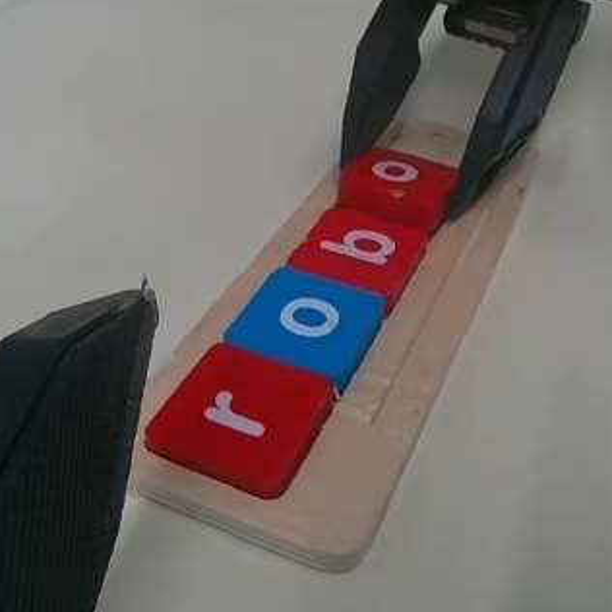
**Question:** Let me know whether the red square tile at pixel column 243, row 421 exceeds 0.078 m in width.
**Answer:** No.

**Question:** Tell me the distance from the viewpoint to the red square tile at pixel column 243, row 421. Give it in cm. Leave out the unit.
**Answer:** 16.0

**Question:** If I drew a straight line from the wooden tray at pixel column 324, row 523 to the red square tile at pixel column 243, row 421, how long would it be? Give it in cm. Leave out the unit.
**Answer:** 2.7

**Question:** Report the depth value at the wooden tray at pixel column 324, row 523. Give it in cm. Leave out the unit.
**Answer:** 14.8

